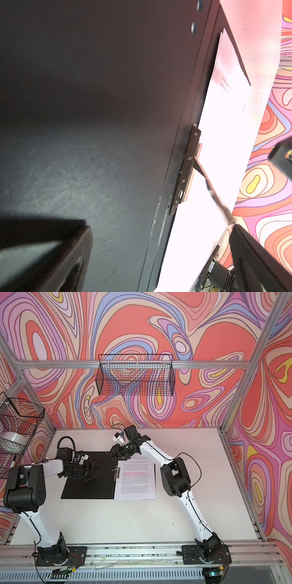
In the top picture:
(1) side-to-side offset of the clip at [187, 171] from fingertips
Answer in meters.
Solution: Right: 0.037 m
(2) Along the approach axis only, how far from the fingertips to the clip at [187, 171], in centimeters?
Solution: 9.2 cm
